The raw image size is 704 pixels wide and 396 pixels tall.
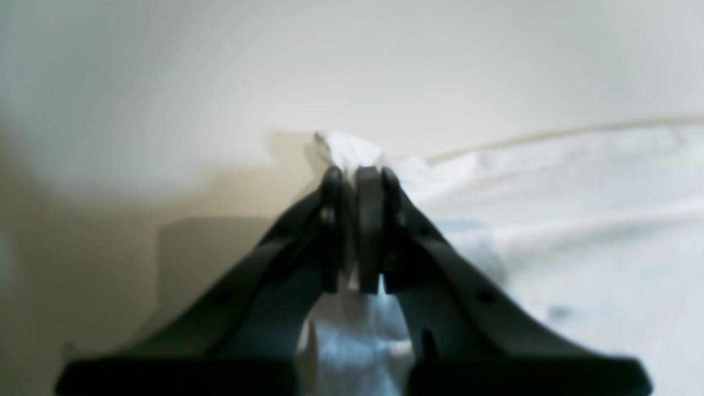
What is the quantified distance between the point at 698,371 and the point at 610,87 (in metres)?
0.14

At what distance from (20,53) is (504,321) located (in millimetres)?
202

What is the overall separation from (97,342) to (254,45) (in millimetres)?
143

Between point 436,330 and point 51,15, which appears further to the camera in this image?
point 51,15

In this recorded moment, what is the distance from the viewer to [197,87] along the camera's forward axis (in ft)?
0.43

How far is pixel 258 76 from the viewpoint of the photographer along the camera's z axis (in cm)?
13.4

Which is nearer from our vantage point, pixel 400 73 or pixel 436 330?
pixel 436 330

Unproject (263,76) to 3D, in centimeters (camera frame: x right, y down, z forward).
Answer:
(-4.3, -5.6, 13.4)

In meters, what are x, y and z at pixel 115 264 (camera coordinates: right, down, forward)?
(-0.100, 0.026, 0.123)

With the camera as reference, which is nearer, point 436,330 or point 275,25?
point 436,330

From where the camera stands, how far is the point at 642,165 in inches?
5.35

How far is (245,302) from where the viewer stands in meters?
0.06

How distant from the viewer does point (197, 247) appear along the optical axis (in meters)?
0.12

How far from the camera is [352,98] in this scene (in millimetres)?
139

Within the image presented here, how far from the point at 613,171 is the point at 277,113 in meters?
0.16

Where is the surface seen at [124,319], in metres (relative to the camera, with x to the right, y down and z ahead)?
(-0.096, 0.049, 0.122)

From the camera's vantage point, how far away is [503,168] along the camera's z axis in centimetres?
13.9

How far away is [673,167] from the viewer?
0.14m

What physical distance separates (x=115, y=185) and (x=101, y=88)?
0.04 metres

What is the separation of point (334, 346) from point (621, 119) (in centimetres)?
17.0

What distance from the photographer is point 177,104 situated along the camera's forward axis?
12.8cm
